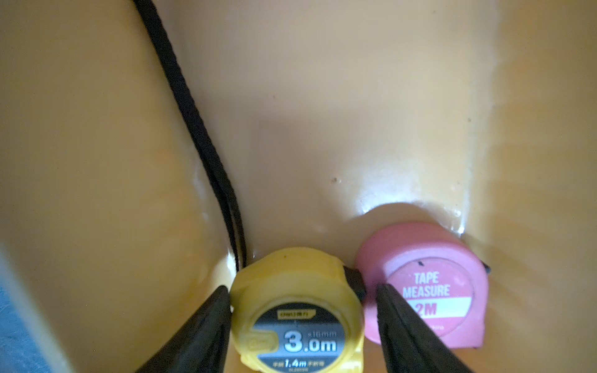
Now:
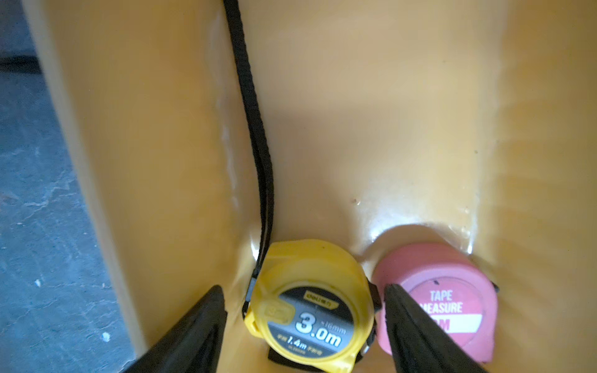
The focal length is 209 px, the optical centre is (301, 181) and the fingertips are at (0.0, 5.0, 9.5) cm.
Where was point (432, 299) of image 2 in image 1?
[417, 281]
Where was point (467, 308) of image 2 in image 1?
[455, 291]
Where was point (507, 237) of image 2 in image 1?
[501, 214]
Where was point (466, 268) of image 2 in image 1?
[454, 247]
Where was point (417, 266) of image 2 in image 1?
[402, 247]
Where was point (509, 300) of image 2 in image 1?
[502, 281]
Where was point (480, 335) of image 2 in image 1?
[469, 320]
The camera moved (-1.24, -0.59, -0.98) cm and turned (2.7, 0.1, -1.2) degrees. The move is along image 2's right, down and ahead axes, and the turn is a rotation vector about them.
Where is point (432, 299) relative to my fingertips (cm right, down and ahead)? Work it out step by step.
Same point in image 1: (417, 281)
Lens distortion: small
Corrected for the turn = (417, 281) rotated by (-2.7, -0.1, 1.2) degrees = (417, 296)
Shift in x = 417 − 432 = -15 px
Pixels from centre = 417 − 301 = 116 px
Depth = (focal length × move right − pixels from centre × move ahead) ÷ shift = (209 × (-1.24) − 116 × (-0.98)) ÷ (-15) = (-259.16 − (-113.68)) ÷ (-15) = -145.48 ÷ (-15) = 9.7 cm
Right of the camera ≈ 6.1 cm
Down from the camera ≈ 5.1 cm
Offset = (right, down, depth) − fingertips = (6.1, 5.1, 9.7) − (0.0, 5.0, 9.5) = (6.1, 0.1, 0.2) cm
If I closed now, would that point be between the fingertips? no
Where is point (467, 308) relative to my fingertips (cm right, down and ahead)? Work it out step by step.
Same point in image 1: (455, 291)
Lens distortion: small
Corrected for the turn = (455, 291) rotated by (-2.7, -0.1, 1.2) degrees = (456, 307)
Shift in x = 456 − 467 = -11 px
Pixels from centre = 456 − 301 = 155 px
Depth = (focal length × move right − pixels from centre × move ahead) ÷ shift = (209 × (-1.24) − 155 × (-0.98)) ÷ (-11) = (-259.16 − (-151.9)) ÷ (-11) = -107.26 ÷ (-11) = 9.8 cm
Right of the camera ≈ 7.8 cm
Down from the camera ≈ 5.6 cm
Offset = (right, down, depth) − fingertips = (7.8, 5.6, 9.8) − (0.0, 5.0, 9.5) = (7.8, 0.6, 0.3) cm
If I closed now, would that point be between the fingertips? no
